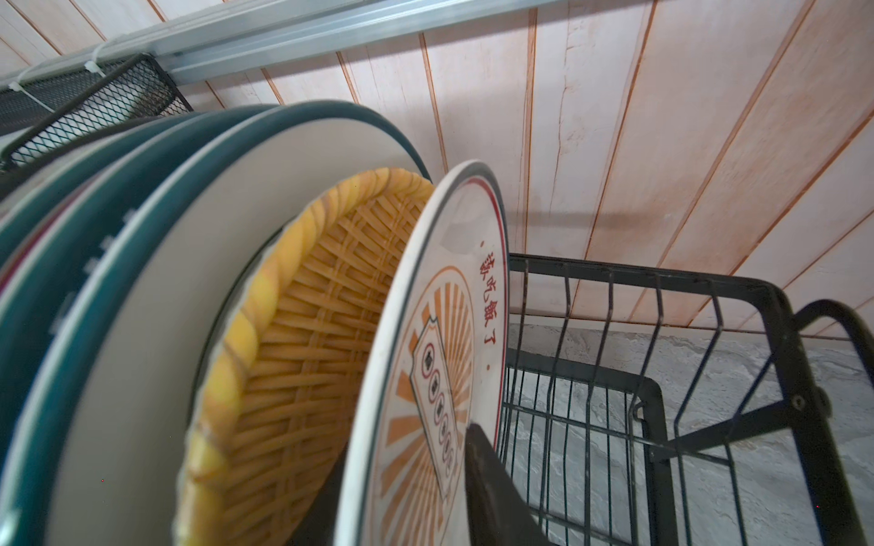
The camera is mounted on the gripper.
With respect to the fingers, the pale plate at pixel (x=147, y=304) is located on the left.
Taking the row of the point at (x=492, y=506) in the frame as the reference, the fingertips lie above it.
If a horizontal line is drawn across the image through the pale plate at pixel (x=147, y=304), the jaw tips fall below it.
